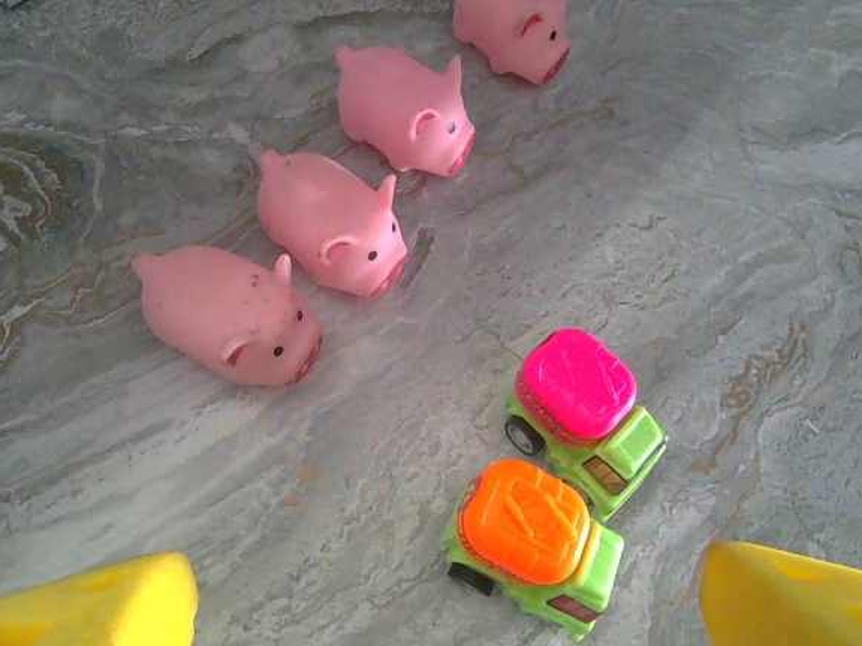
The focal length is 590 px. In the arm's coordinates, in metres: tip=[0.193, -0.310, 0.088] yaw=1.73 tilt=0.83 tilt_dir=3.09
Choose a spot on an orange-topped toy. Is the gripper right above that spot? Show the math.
Orange-topped toy: at (523, 531)
Spot straight below the gripper: (385, 579)
Error right in the picture ≈ 0.027 m
Error up in the picture ≈ 0.010 m
Picture right, in the arm's axes = (cos(yaw), sin(yaw)) = (cos(1.73), sin(1.73)) = (-0.159, 0.987)
Picture up, in the arm's axes = (-sin(yaw), cos(yaw)) = (-0.987, -0.159)
Move = error right * picture right + error up * picture up = 0.027 * (-0.159, 0.987) + 0.010 * (-0.987, -0.159) = (-0.014, 0.025) m
Goal = tip + move = (0.193, -0.310) + (-0.014, 0.025) = (0.179, -0.285) m
Distance to move = sqrt((-0.014)^2 + 0.025^2) = 0.029 m
Lined up (within 0.02 m)? 0.029 >= 0.02, so no
